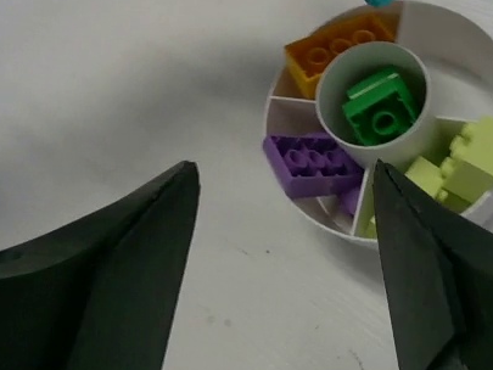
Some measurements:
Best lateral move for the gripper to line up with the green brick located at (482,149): right.
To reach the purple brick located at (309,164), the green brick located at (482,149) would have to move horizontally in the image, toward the left.
